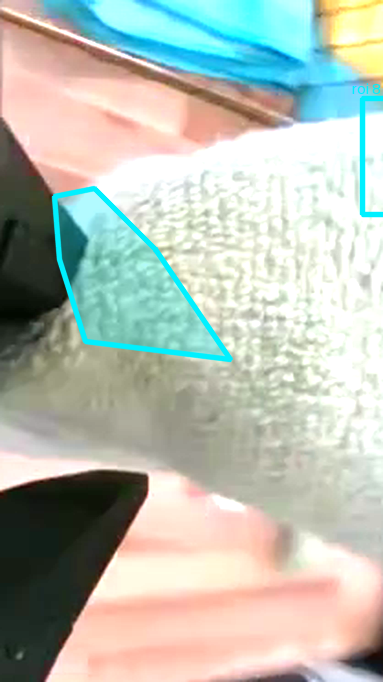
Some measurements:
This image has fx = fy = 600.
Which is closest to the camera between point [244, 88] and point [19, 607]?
Point [19, 607]

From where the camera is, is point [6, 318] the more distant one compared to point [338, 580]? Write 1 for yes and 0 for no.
0

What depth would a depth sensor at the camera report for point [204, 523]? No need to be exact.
Roughly 50 cm

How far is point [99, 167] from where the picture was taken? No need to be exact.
Roughly 39 cm

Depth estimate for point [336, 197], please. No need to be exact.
Roughly 8 cm

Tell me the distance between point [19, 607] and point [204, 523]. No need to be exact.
Roughly 45 cm

